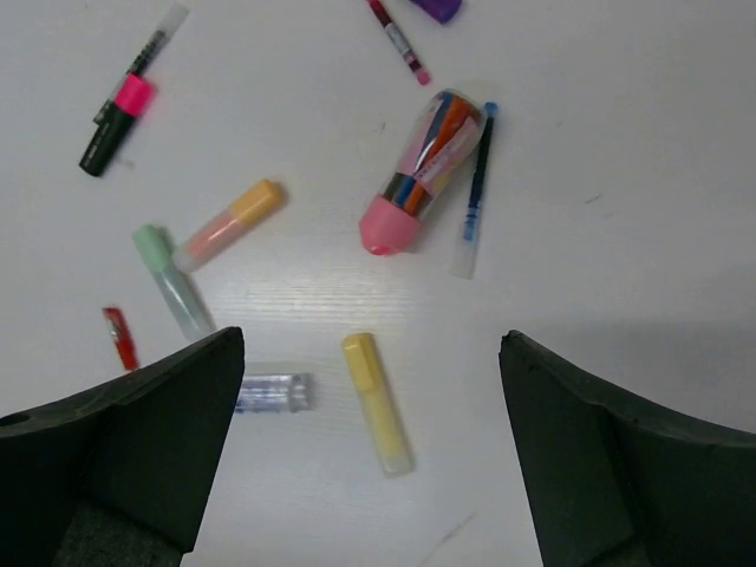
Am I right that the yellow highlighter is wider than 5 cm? no
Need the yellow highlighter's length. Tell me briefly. Roughly 12.0 cm at its longest.
